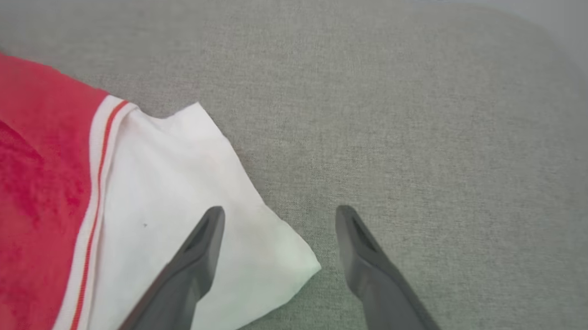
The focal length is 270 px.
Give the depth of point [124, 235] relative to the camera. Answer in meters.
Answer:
About 0.129 meters
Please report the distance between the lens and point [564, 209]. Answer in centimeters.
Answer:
About 18.5 centimeters
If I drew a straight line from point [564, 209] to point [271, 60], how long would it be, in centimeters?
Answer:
About 22.6 centimeters
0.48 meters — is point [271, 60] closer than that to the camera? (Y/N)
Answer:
Y
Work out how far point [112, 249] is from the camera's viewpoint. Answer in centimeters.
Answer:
About 12.6 centimeters
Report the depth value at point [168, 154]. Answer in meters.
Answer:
About 0.147 meters
